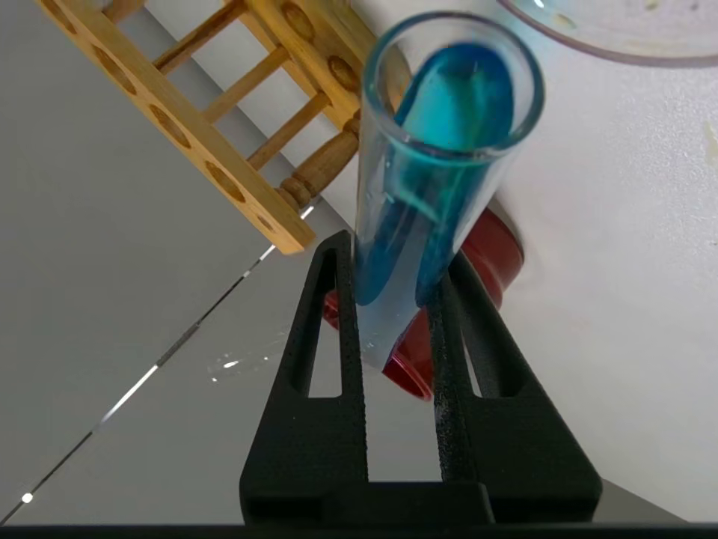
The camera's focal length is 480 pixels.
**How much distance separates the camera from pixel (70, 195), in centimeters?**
around 36.3 cm

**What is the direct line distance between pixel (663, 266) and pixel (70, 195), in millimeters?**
around 387 mm

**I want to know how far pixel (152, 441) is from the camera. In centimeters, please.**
around 39.1 cm

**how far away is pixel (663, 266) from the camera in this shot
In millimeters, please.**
around 189 mm

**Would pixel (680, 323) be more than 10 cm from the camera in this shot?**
yes

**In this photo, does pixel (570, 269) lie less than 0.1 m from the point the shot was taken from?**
no

